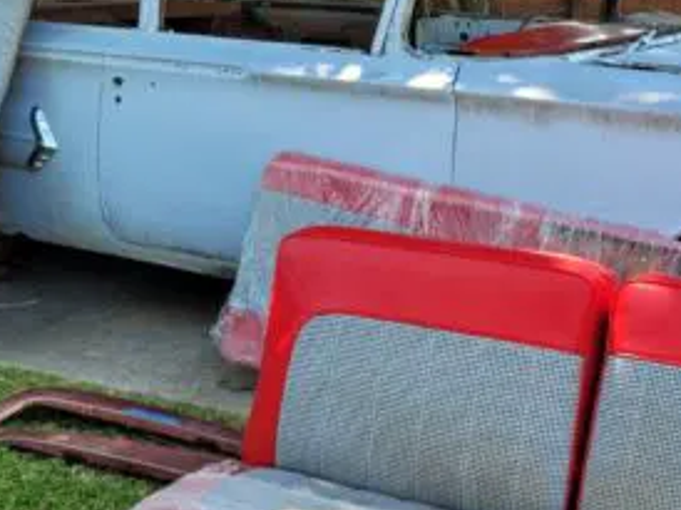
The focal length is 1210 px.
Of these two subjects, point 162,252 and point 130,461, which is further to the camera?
point 162,252

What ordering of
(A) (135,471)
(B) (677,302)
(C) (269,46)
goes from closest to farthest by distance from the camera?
1. (B) (677,302)
2. (A) (135,471)
3. (C) (269,46)

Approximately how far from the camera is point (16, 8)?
473 centimetres

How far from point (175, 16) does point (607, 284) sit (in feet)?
8.90

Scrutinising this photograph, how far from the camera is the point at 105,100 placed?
15.3 feet

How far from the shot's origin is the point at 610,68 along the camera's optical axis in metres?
3.76

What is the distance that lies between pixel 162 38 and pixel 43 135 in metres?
0.69

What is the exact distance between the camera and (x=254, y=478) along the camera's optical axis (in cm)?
279

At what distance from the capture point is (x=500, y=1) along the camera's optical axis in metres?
7.71

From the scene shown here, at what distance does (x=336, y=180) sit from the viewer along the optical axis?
3.92 metres

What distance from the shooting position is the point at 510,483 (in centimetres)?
260

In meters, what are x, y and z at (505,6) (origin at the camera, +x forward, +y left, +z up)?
(7.69, -1.05, 1.57)

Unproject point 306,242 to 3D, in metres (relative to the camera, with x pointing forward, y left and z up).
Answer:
(2.89, 0.08, 0.03)

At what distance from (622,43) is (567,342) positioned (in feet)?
6.27

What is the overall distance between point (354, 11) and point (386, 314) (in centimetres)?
288

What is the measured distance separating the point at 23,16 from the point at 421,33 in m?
1.57

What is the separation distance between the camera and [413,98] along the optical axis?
3959mm

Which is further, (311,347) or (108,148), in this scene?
(108,148)

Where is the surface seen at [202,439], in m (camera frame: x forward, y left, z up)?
(3.64, 0.41, -0.55)

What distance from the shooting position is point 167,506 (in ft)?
8.82

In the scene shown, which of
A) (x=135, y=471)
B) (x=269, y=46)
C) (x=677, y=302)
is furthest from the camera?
(x=269, y=46)

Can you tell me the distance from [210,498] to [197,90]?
6.84 feet

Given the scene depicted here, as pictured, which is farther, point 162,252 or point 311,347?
point 162,252
